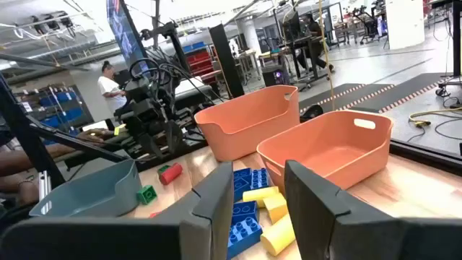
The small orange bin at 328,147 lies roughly 41.8 centimetres from the fingertips.
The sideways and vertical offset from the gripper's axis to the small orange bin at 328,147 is 18.6 centimetres right and 14.6 centimetres down.
